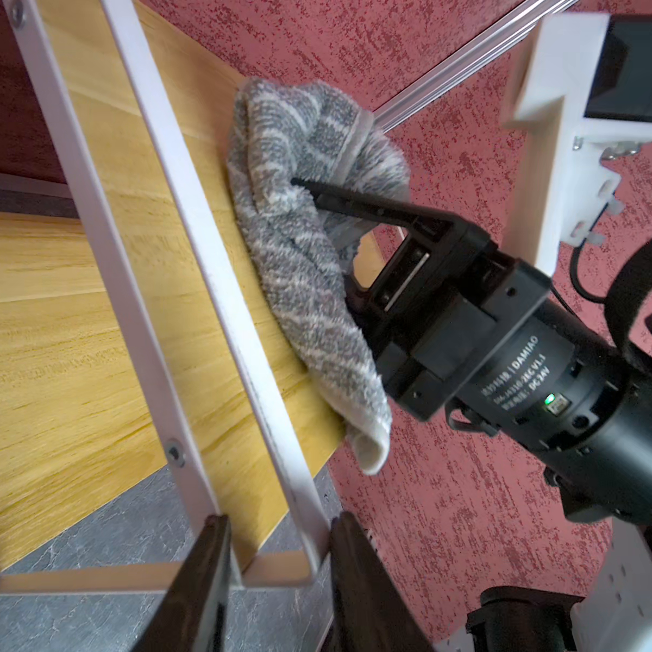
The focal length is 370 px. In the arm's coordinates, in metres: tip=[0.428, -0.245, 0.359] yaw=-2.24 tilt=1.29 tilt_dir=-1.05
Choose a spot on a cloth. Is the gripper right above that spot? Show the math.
Cloth: at (287, 242)
Spot straight below the gripper: (281, 530)
Offset right in the picture ≈ -0.002 m
Offset up in the picture ≈ 0.098 m
Picture right, in the arm's axes = (cos(yaw), sin(yaw)) = (cos(-2.24), sin(-2.24)) = (-0.620, -0.784)
Picture up, in the arm's axes = (-sin(yaw), cos(yaw)) = (0.784, -0.620)
Move = offset right * picture right + offset up * picture up = -0.002 * (-0.620, -0.784) + 0.098 * (0.784, -0.620) = (0.078, -0.059) m
Goal = tip + move = (0.428, -0.245) + (0.078, -0.059) = (0.506, -0.304) m
Length of the move = sqrt(0.078^2 + (-0.059)^2) = 0.098 m
Lined up (within 0.02 m)? 0.098 >= 0.02, so no
